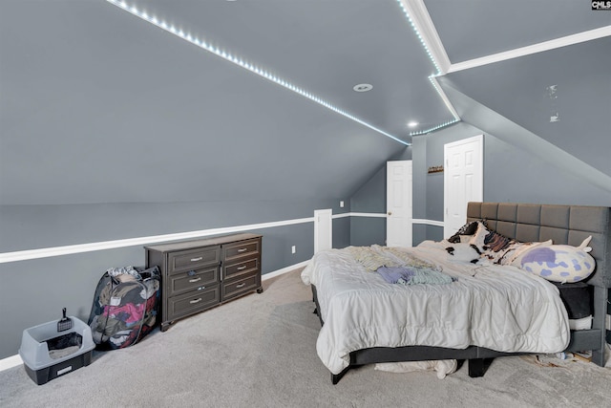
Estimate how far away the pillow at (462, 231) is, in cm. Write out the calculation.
Edge pixels: (449, 242), (477, 222)
True size ≈ 43.6 cm
Size in pixels = sqrt((477 - 449)^2 + (242 - 222)^2) = 34 px
Focal length ≈ 290 px
Distance from the camera = focal length * true size / size in pixels = 290 * 43.6 / 34 = 371.9 cm
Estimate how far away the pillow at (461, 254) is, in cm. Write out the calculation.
Edge pixels: (445, 249), (481, 254)
True size ≈ 38.5 cm
Size in pixels = sqrt((481 - 445)^2 + (254 - 249)^2) = 36 px
Distance from the camera = focal length * true size / size in pixels = 290 * 38.5 / 36 = 310.1 cm
